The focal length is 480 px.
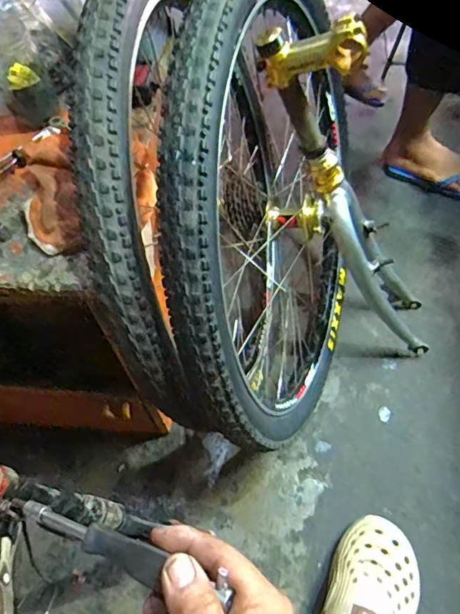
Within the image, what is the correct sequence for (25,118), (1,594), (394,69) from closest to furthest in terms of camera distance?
1. (25,118)
2. (1,594)
3. (394,69)

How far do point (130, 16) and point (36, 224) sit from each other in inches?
8.89

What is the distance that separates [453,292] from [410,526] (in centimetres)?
48.0

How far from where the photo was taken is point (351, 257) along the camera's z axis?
72.4cm

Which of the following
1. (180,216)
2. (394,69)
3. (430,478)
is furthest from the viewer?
(394,69)

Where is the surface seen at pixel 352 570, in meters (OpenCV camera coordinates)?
(0.177, 0.380, 0.692)

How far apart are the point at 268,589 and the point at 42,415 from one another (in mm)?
606

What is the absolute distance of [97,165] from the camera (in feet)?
1.38

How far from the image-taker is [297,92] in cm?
59.0

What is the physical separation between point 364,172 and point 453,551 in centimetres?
85.5

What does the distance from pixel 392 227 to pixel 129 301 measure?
0.83 m

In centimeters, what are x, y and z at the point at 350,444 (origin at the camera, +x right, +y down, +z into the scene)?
(21.4, 24.5, 85.9)

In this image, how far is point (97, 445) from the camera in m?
0.84

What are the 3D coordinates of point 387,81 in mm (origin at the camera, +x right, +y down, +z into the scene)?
(455, -652, 1396)

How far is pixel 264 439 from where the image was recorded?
1.909ft

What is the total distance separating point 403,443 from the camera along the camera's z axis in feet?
2.81

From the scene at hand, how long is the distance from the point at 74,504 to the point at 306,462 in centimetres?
47.5

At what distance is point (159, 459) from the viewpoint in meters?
0.86

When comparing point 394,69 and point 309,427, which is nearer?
point 309,427

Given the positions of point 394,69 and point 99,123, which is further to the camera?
point 394,69

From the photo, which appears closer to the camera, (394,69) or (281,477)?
(281,477)

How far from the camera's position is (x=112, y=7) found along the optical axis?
0.45 metres

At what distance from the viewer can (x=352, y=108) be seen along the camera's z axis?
136.7 cm
